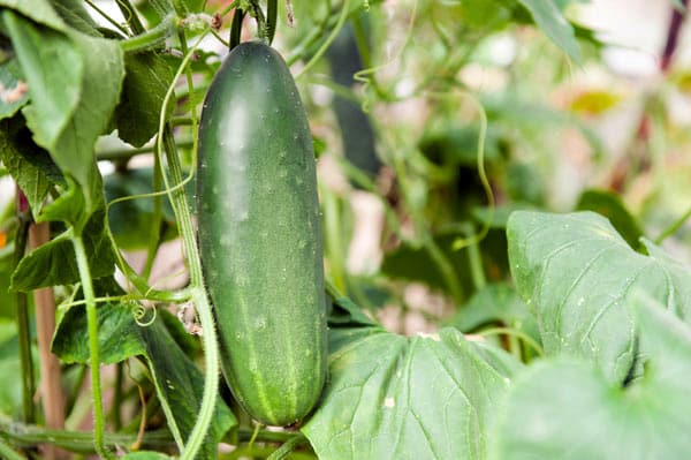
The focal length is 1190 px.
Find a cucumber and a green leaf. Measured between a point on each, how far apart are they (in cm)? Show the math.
Cucumber: at (263, 235), depth ≈ 57.2 cm
Green leaf: at (65, 259), depth ≈ 58.8 cm
Difference across the image ≈ 10.0 cm
Depth difference = 58.8 - 57.2 = 1.6 cm
Distance = √(difference across the image² + depth difference²) = √(10.0² + 1.6²) = 10.1 cm
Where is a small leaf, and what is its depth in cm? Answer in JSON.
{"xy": [68, 93], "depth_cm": 48.0}
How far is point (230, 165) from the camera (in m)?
0.570
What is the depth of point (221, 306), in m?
0.576
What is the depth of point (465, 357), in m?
0.628
